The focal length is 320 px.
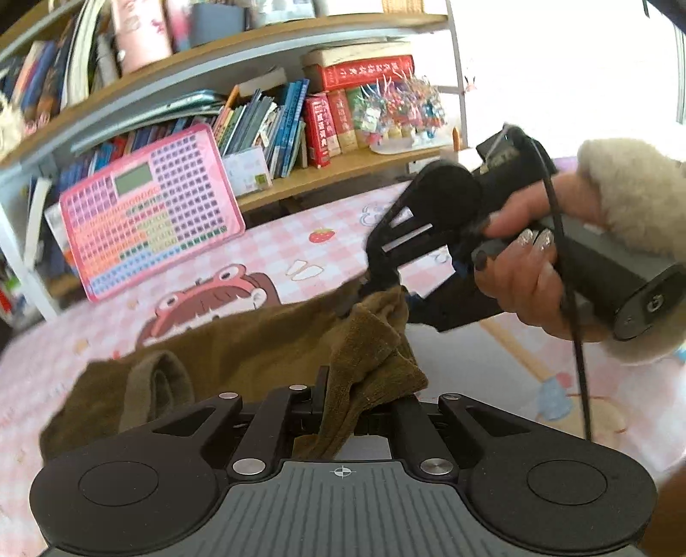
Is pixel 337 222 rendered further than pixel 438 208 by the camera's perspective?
Yes

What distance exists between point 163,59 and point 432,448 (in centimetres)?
55.2

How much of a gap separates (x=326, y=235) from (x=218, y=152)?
0.243 metres

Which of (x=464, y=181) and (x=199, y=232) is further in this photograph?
(x=199, y=232)

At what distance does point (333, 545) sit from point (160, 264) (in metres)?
0.526

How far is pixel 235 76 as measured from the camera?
0.537 metres

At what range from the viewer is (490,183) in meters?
0.177

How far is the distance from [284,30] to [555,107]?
79.4 centimetres

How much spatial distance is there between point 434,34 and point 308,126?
0.339m

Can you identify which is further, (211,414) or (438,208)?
(438,208)

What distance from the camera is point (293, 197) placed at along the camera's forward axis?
0.588 meters

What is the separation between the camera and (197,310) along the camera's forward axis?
36.6 cm

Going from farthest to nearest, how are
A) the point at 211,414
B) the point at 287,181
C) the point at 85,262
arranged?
the point at 287,181 > the point at 85,262 > the point at 211,414

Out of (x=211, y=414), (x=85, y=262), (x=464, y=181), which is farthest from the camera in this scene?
(x=85, y=262)

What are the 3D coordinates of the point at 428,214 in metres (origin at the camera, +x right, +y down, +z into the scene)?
(0.055, -0.053, 0.199)

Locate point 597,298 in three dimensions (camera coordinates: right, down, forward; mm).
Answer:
(117, 1, 113)

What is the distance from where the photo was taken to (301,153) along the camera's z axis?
583 mm

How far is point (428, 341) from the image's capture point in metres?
0.273

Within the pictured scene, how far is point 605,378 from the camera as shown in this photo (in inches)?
7.77

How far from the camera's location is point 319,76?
20.29 inches

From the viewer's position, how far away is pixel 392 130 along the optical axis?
0.571 metres

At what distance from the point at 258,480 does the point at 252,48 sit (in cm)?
63.9

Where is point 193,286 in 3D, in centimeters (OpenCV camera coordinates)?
(-20.9, -1.2, 41.0)
